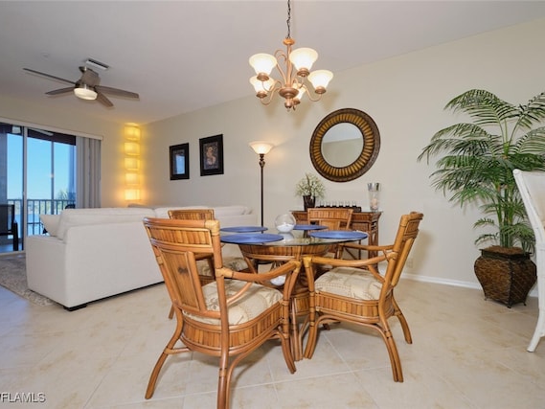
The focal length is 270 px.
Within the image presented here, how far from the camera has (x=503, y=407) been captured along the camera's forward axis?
1.17 metres

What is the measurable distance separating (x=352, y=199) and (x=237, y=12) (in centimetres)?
237

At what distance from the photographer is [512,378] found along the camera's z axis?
1.35 m

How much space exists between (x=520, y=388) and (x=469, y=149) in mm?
2052

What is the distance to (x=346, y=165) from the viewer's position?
11.5ft

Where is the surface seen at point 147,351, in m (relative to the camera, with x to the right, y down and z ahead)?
(-0.77, 0.92, 1.74)

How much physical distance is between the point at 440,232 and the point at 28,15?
457cm

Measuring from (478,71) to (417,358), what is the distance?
2866 millimetres

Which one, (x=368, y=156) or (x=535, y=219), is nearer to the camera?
(x=535, y=219)

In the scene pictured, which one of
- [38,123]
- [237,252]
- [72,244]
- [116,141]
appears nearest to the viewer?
[72,244]

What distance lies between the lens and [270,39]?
2.86 m

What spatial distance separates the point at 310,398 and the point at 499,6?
3.38 meters

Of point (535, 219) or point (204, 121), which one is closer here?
point (535, 219)

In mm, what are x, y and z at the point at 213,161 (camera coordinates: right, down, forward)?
(-1068, -784, 5013)

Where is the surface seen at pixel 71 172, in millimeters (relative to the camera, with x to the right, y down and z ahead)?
(-3935, -621, 5551)

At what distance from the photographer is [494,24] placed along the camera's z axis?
8.37 feet

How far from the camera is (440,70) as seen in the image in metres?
2.91

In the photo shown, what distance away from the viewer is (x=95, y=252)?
247cm

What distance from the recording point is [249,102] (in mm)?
4457

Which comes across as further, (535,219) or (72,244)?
(72,244)

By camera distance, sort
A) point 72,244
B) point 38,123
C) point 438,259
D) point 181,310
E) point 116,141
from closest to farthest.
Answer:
point 181,310, point 72,244, point 438,259, point 38,123, point 116,141

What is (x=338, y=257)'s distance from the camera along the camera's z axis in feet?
7.35

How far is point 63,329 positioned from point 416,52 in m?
4.25
